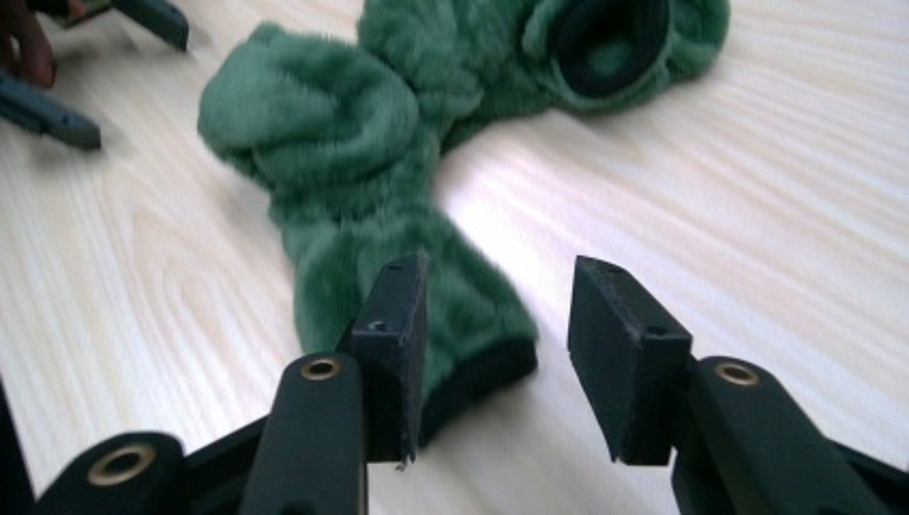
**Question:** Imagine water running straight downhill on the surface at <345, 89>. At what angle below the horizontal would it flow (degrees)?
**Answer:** Approx. 42°.

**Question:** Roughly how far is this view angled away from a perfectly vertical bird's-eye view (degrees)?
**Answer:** Approx. 32°.

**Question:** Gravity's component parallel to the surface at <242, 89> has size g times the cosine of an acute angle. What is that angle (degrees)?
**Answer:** Approx. 72°.

